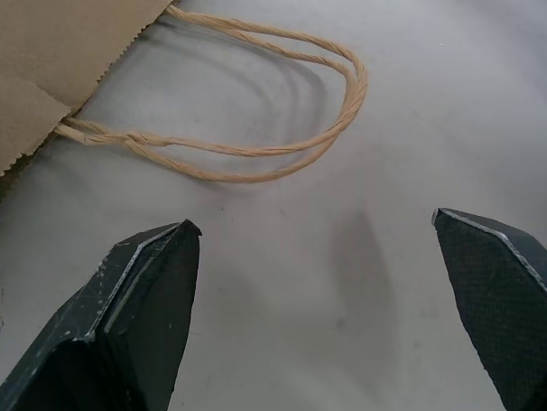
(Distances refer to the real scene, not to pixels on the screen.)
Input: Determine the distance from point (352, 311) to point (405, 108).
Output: about 3.5 in
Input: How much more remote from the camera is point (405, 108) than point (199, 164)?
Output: about 1.1 in
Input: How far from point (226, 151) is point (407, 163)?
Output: about 2.7 in
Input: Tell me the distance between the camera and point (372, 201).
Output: about 5.1 in
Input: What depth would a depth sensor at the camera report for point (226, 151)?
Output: about 4.9 in
